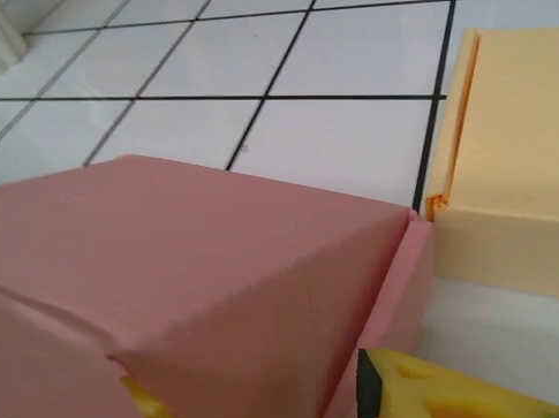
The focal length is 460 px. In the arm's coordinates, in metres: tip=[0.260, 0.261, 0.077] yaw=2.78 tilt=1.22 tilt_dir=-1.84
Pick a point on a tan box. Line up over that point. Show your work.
Tan box: at (538, 185)
Spot straight below the gripper: (302, 395)
Offset right in the picture: about 0.074 m
Offset up in the picture: about 0.062 m
Picture right, in the arm's axes = (cos(yaw), sin(yaw)) = (cos(2.78), sin(2.78)) = (-0.935, 0.354)
Picture up, in the arm's axes = (-sin(yaw), cos(yaw)) = (-0.354, -0.935)
Move = offset right * picture right + offset up * picture up = 0.074 * (-0.935, 0.354) + 0.062 * (-0.354, -0.935) = (-0.091, -0.032) m
New position = tip + move = (0.260, 0.261) + (-0.091, -0.032) = (0.169, 0.229) m
Length of the move = sqrt((-0.091)^2 + (-0.032)^2) = 0.096 m
Already lined up (within 0.02 m)? 0.096 >= 0.02, so no
